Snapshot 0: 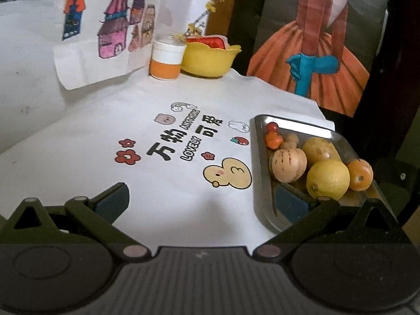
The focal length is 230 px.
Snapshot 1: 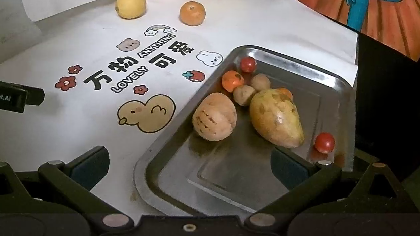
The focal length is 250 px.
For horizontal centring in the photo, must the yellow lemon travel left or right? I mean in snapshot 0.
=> left
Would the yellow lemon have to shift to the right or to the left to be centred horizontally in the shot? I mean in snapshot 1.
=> right
